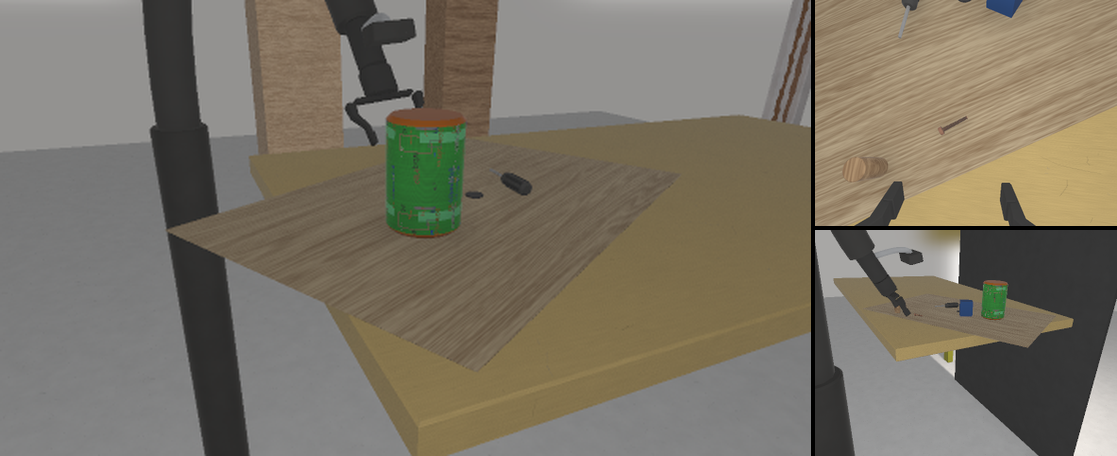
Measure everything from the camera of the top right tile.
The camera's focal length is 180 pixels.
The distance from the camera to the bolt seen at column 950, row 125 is 15.8 cm.
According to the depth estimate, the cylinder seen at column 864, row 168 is 12.8 cm from the camera.
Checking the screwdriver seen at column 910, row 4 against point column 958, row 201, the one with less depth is point column 958, row 201.
